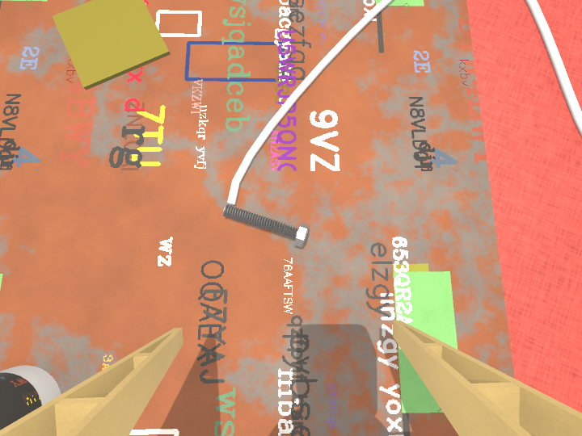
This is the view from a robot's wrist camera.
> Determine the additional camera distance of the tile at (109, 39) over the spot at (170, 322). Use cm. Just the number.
3.2
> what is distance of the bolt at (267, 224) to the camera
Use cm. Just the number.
19.3
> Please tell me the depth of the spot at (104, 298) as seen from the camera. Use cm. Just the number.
19.2
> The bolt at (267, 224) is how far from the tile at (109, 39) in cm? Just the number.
17.1
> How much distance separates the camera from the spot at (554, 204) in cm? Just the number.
20.9
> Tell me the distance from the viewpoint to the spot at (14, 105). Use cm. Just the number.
21.4
